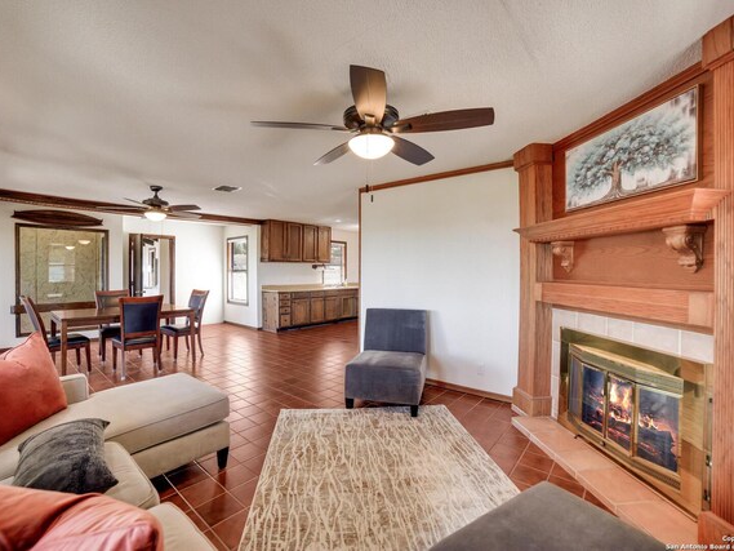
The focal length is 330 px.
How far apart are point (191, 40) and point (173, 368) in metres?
4.00

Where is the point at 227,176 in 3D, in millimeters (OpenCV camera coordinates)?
(-1594, -1130, 3768)

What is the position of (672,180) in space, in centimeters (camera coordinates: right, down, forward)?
(166, -52, 183)

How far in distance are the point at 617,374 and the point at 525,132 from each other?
72.1 inches

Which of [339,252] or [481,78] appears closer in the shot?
[481,78]

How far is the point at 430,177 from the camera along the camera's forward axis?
12.1 feet

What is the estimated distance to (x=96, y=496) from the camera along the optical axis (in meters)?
0.70

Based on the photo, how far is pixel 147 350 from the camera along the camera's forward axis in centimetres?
526

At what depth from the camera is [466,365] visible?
139 inches

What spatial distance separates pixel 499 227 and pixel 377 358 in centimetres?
175

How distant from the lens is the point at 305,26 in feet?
4.77

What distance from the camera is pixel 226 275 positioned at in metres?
7.85

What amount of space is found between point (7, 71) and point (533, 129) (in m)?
3.28

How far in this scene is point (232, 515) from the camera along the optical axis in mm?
1770

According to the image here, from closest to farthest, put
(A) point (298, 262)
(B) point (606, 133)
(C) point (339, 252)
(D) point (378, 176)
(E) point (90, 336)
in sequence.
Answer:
(B) point (606, 133), (D) point (378, 176), (E) point (90, 336), (A) point (298, 262), (C) point (339, 252)

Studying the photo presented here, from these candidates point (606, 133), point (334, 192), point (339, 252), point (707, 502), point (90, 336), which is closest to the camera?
point (707, 502)

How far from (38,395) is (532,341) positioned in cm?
335

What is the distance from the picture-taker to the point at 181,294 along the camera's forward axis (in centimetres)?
715

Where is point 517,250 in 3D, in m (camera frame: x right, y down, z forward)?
(1.43, -0.23, 3.17)

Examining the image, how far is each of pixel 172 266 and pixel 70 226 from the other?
1.81m

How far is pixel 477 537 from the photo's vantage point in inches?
42.6

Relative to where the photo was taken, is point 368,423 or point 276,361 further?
point 276,361

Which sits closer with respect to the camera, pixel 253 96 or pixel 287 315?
pixel 253 96
